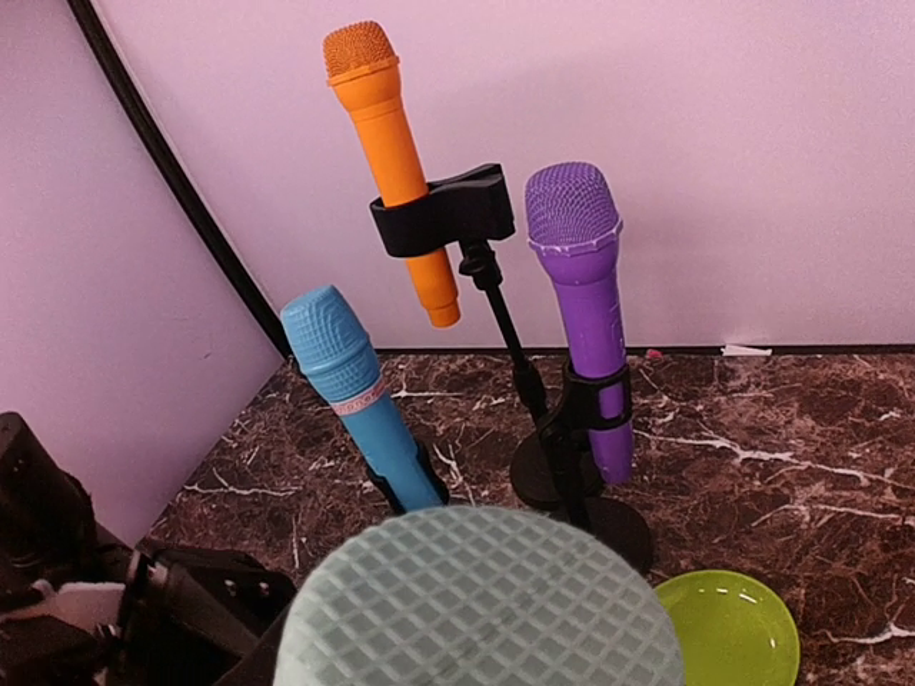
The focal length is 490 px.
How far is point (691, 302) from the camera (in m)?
0.532
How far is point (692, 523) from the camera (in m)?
0.386
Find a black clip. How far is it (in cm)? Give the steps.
Pixel: (468, 206)
Opposite edges: (382, 237), (507, 197)
Size in the image = √((507 − 382)² + (237 − 197)²) = 131 px
True size ≈ 9.2 cm
Depth = focal length × true size ÷ size in the image = 490 × 9.2 ÷ 131 = 34.4 cm
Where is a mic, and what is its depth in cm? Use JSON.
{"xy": [363, 75], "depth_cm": 26.4}
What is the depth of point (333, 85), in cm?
27.4
